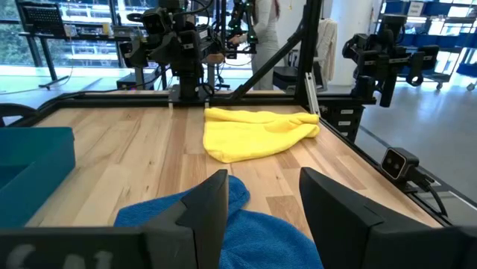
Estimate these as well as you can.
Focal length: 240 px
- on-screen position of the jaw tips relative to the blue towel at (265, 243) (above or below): Above.
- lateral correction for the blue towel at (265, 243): Right.
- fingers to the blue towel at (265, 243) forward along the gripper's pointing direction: 12.8 centimetres.
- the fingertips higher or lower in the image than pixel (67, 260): Higher.
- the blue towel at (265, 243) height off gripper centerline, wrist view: 16.0 centimetres down.
